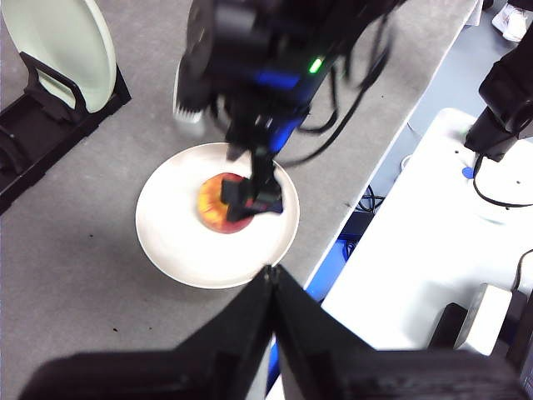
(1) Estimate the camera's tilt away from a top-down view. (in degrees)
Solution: 27 degrees.
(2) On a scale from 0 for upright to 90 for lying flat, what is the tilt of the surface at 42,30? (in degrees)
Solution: 25 degrees.
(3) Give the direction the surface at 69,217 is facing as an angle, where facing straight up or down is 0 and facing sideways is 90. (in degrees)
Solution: 0 degrees.
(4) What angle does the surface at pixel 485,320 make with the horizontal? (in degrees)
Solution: 3 degrees.
